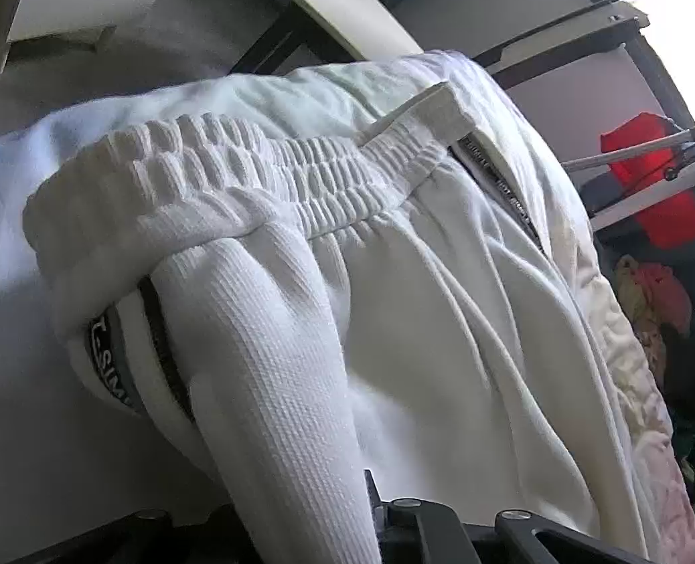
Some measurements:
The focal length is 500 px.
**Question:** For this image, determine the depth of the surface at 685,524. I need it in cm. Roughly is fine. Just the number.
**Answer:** 61

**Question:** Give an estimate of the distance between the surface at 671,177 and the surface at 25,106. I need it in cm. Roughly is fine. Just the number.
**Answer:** 148

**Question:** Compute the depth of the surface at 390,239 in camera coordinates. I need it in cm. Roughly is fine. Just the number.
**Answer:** 24

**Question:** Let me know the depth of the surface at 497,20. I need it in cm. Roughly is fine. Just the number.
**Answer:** 165

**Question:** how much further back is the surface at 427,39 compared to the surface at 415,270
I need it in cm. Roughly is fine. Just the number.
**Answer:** 154

